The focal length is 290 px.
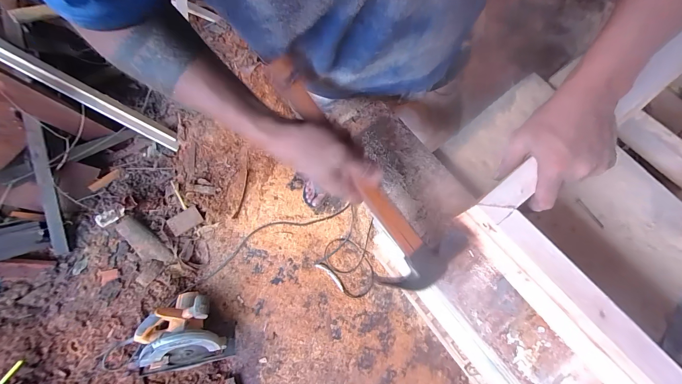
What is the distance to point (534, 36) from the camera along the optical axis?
4.866 feet

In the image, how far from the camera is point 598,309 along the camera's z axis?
0.943ft

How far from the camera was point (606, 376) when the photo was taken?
329mm

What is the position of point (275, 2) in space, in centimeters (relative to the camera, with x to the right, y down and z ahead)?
(-5.2, -14.9, 23.0)

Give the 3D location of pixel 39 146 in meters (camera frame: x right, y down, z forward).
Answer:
(-1.038, -0.157, 1.004)

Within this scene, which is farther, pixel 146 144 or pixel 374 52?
pixel 146 144

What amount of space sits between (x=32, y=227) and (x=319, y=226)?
1051 mm

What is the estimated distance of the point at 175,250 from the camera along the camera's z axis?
46.95 inches

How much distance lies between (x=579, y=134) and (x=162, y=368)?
1.28 m

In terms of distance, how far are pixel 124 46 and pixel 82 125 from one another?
43.21 inches

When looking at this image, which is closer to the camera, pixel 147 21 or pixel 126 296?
pixel 147 21

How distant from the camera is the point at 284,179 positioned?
130.8 centimetres

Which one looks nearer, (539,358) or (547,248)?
(547,248)

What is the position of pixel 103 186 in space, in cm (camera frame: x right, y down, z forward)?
(-97.5, -2.1, 119.9)

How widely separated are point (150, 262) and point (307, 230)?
62.5cm

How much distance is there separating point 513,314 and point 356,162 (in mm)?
278

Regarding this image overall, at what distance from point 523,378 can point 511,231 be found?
0.623 ft

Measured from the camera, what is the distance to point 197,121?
129.3 centimetres

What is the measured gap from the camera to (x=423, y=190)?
41.5 cm

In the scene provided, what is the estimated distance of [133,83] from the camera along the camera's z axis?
127.7cm

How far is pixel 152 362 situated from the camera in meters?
0.96

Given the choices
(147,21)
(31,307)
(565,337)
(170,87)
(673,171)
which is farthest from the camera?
(31,307)

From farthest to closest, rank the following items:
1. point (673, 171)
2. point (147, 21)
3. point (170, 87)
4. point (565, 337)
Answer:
point (673, 171) > point (565, 337) > point (170, 87) > point (147, 21)
